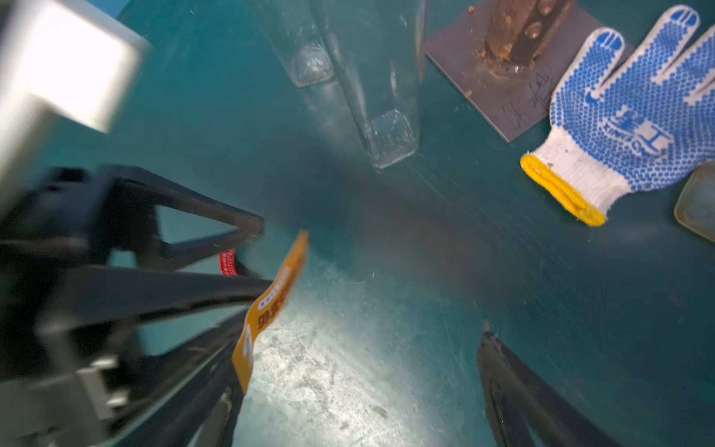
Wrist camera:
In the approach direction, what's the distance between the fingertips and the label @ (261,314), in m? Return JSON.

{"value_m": 0.017}

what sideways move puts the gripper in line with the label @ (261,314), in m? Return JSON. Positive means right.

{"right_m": -0.043}

